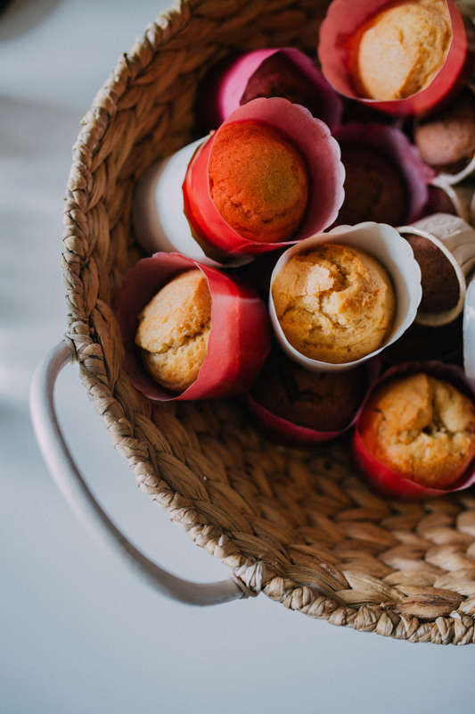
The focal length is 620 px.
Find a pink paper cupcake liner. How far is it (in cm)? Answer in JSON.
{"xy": [225, 336], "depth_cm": 25.9}
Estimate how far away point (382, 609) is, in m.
0.252
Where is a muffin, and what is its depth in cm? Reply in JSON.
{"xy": [334, 303], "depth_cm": 26.0}
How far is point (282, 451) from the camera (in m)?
0.330
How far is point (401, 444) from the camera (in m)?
0.296
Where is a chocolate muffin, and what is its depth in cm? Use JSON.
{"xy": [308, 394], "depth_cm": 30.0}
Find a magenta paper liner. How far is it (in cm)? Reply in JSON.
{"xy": [316, 169], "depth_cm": 28.7}
